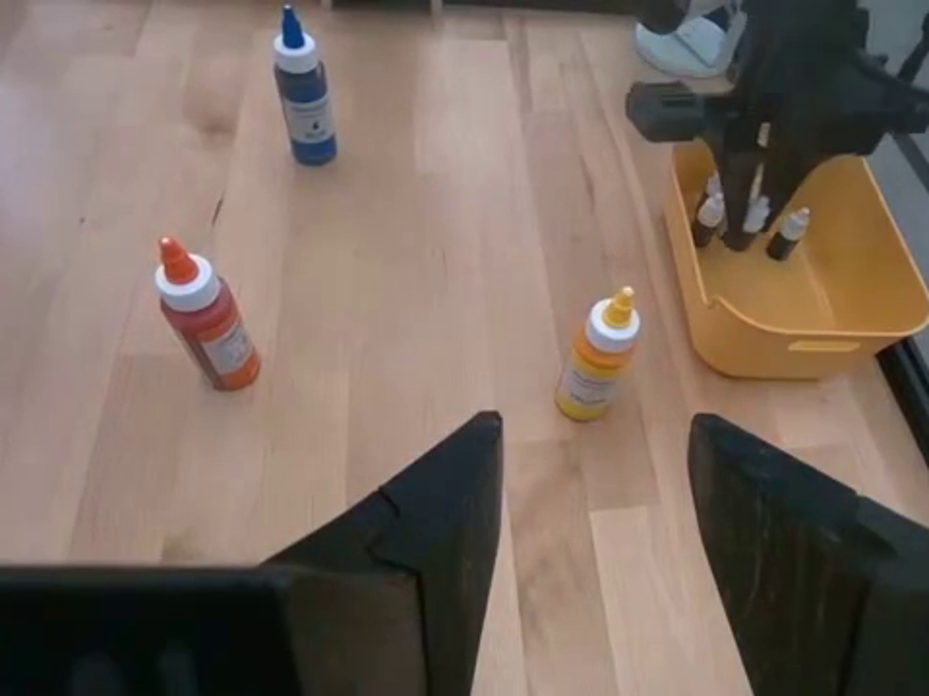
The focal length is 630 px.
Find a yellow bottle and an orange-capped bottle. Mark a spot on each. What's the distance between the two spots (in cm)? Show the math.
Yellow bottle: pixel (600, 356), depth ≈ 34.5 cm
Orange-capped bottle: pixel (196, 296), depth ≈ 31.5 cm
Offset in the image plane ≈ 20.9 cm
Depth offset = 34.5 - 31.5 = 3.0 cm
Distance = √(offset in the image plane² + depth offset²) = √(20.9² + 3.0²) = 21.1 cm
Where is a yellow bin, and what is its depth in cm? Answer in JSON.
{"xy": [794, 341], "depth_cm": 38.4}
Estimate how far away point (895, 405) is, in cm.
44.7
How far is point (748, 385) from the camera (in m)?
0.44
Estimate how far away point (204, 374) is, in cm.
38.8
